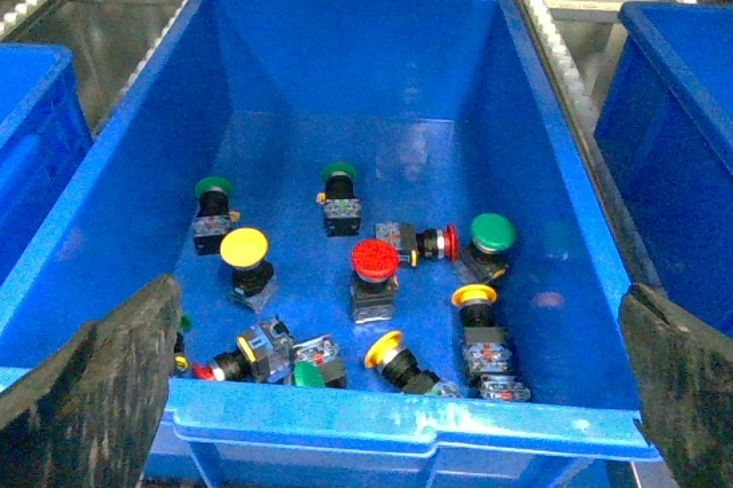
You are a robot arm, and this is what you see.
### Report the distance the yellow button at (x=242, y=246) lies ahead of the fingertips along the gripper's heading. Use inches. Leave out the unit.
11.3

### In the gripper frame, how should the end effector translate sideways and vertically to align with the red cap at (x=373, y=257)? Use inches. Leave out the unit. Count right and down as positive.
[0.6, 8.1]

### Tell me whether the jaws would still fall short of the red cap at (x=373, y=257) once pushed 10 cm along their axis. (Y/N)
Y

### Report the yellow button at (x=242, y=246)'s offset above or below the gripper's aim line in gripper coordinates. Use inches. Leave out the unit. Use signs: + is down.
8.2

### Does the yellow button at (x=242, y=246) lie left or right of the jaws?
left

